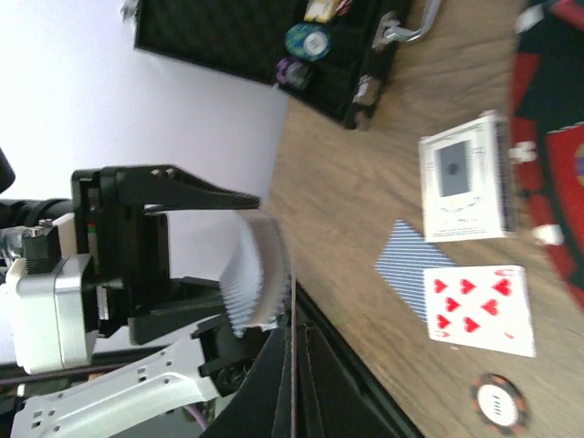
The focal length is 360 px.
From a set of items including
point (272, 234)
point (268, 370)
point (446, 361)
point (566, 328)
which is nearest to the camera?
point (268, 370)

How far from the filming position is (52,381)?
515mm

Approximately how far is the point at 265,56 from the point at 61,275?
473 mm

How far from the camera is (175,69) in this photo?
21.60 inches

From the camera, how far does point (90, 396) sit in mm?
362

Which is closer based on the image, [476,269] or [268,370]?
[268,370]

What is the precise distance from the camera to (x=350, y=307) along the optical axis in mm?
416

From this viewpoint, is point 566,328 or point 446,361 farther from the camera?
point 446,361

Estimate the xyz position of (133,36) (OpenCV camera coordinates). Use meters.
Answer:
(-0.226, -0.264, 0.508)

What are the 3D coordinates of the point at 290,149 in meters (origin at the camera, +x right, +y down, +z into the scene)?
(0.001, -0.111, 0.567)

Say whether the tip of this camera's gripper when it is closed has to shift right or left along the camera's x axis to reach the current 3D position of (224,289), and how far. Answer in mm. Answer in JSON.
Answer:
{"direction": "left", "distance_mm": 44}

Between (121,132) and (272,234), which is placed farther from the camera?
(121,132)

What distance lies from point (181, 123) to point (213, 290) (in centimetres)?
41.6

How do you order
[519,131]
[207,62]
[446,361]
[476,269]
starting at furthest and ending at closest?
[207,62] → [446,361] → [476,269] → [519,131]

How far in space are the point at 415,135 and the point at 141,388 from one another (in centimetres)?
37.5

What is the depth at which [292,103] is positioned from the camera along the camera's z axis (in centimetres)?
56.7

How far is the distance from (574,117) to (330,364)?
246 millimetres

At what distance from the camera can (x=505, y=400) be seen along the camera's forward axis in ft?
0.823

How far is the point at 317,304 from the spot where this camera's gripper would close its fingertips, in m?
0.394

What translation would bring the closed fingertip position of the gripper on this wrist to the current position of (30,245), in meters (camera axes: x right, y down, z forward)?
(-0.110, -0.024, 0.052)

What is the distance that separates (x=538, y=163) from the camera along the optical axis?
9.36 inches

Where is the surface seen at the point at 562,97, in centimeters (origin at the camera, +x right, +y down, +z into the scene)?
(17.6, -7.9, 22.7)

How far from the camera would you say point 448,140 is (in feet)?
0.928

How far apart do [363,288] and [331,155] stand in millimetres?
176

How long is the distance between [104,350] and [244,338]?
35.9cm

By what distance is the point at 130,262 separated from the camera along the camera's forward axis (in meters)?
0.209

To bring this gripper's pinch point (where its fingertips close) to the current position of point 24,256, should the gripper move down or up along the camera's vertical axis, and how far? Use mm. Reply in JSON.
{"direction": "up", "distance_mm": 18}
